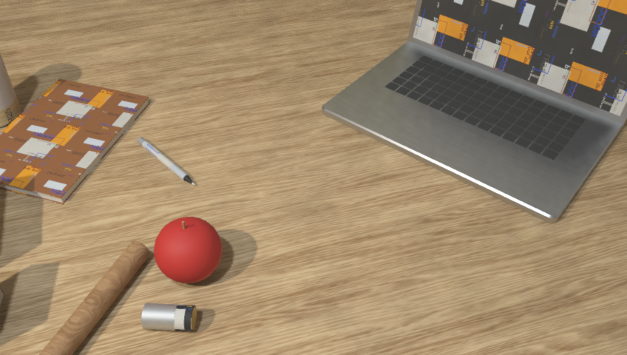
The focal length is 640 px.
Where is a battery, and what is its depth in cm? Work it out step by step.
Position in the image: (168, 316)
Endpoints: (141, 315), (196, 318)
Size in the image = sqrt((196 - 141)**2 + (318 - 315)**2) = 55 px
Real size ~ 5.4 cm
Distance = focal length * real size / size in the image = 640 * 5.4 / 55 = 62.8 cm
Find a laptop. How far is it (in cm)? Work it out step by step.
Position in the image: (501, 95)
Endpoints: (410, 26), (621, 127)
Size in the image = sqrt((621 - 410)**2 + (127 - 26)**2) = 234 px
Real size ~ 35.5 cm
Distance = focal length * real size / size in the image = 640 * 35.5 / 234 = 97.1 cm
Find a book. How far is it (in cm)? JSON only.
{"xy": [63, 138], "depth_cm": 85.5}
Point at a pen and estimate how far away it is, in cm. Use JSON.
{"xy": [165, 160], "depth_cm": 82.8}
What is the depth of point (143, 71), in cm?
99.6
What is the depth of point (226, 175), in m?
0.820
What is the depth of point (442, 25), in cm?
100.0
